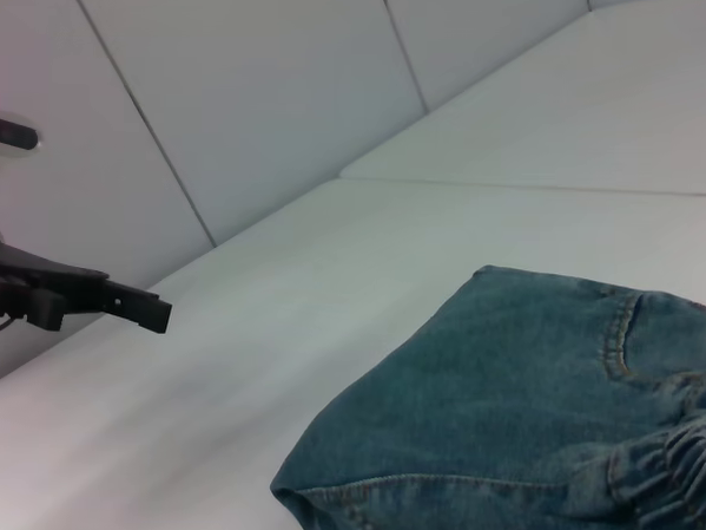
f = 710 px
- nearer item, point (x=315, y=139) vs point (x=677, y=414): point (x=677, y=414)
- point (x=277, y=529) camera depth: 42.3 cm
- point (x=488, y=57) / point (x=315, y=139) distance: 34.3 cm
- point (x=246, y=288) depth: 78.9 cm
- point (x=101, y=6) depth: 82.5 cm
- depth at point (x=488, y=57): 114.7 cm
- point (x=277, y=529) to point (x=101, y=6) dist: 65.0 cm
